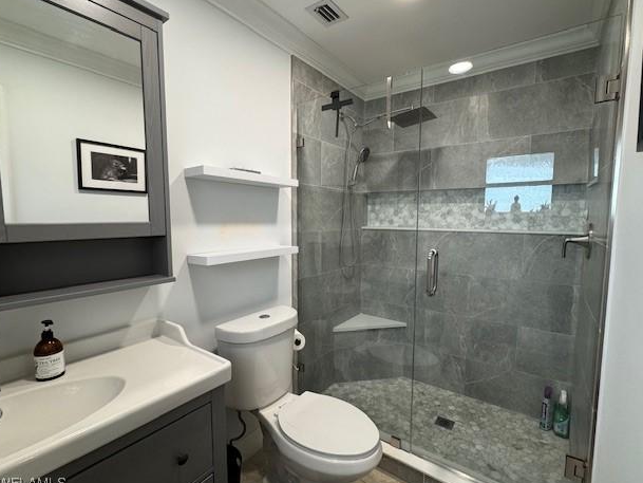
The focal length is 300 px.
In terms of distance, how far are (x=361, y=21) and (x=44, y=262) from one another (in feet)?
6.38

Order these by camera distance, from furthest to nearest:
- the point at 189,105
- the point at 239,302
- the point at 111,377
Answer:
the point at 239,302 > the point at 189,105 > the point at 111,377

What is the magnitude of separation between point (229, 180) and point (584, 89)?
219 cm

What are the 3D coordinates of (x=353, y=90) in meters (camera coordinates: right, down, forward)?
(0.26, -1.22, 2.43)

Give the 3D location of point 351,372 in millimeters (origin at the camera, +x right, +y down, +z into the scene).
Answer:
(239, 1058, 2390)

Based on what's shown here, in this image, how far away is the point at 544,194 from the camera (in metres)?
2.00

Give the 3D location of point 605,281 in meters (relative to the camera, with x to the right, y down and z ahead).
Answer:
(1.05, 0.15, 1.10)

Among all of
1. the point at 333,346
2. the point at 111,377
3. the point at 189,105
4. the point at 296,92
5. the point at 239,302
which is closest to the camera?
the point at 111,377

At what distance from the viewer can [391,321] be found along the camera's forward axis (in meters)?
2.53

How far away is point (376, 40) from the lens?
1.96 meters

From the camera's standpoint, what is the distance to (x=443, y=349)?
7.71ft

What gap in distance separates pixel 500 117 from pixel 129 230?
2369 mm

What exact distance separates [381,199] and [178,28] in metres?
1.88

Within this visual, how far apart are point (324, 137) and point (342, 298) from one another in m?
1.30

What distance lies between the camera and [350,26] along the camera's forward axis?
1.81m

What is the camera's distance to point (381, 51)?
2092mm

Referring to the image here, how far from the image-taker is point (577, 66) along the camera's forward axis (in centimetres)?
184

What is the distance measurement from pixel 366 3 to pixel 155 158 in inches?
53.9

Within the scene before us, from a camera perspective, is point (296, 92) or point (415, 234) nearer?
point (296, 92)

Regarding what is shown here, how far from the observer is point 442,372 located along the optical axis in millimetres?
2344

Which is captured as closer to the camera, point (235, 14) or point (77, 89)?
point (77, 89)

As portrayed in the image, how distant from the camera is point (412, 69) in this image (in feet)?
7.79

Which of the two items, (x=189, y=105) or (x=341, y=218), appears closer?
(x=189, y=105)
